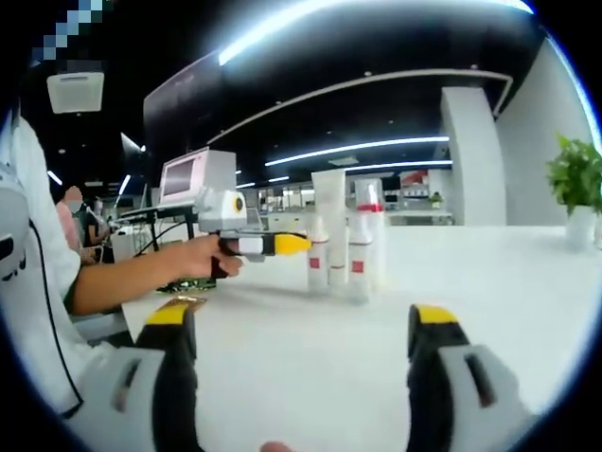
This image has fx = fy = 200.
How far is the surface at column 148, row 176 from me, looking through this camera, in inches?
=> 48.4 in
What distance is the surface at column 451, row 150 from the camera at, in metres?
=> 2.229 m
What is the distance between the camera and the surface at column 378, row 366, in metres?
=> 0.129 m
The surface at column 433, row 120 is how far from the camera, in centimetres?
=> 285.0 cm
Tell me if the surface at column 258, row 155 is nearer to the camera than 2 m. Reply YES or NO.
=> NO
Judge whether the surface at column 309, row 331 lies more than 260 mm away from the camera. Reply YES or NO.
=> NO
